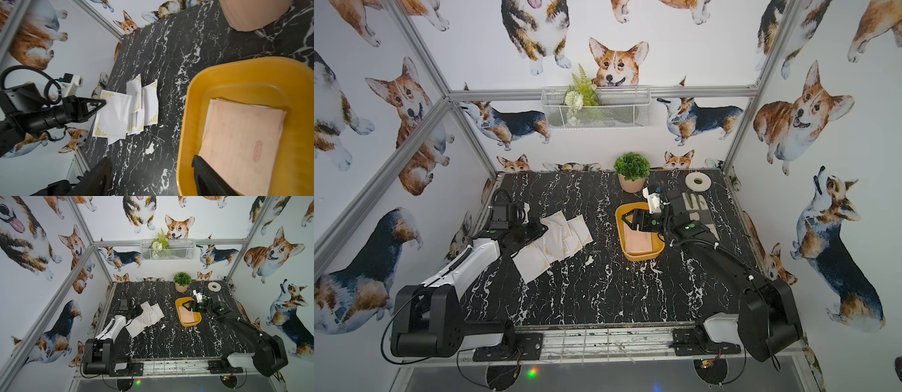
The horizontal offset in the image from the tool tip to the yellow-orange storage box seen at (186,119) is 68 millimeters to the right.
